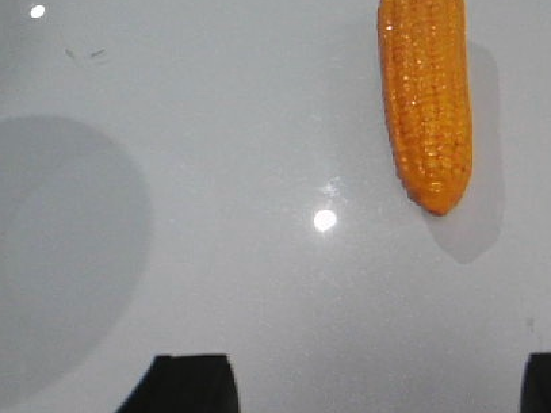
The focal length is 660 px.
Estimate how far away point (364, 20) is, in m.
0.40
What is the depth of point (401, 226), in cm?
32.9
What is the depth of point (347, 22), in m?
0.40
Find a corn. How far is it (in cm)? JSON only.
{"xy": [423, 18], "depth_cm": 33.1}
